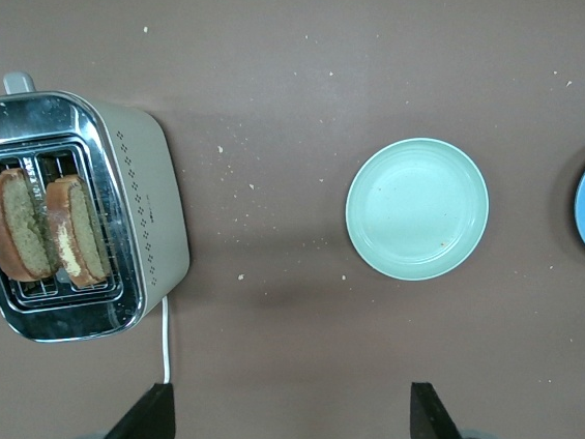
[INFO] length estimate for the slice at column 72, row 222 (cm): 10
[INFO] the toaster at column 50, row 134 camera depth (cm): 37
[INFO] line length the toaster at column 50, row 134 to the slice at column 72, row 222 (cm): 9
